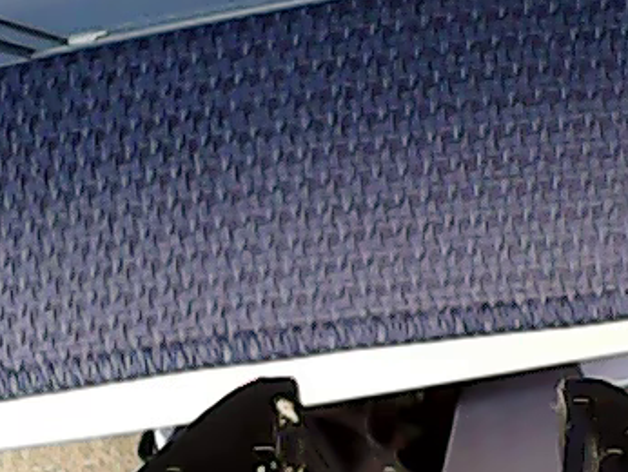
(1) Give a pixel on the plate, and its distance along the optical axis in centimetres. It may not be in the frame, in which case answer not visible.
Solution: not visible
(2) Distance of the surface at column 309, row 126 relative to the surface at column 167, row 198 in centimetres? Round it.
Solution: 4 centimeters
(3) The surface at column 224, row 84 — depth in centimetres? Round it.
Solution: 27 centimeters
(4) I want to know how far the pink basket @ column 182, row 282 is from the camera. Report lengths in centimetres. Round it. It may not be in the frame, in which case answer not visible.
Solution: not visible
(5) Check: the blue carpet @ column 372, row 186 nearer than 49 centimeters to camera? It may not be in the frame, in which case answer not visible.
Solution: yes
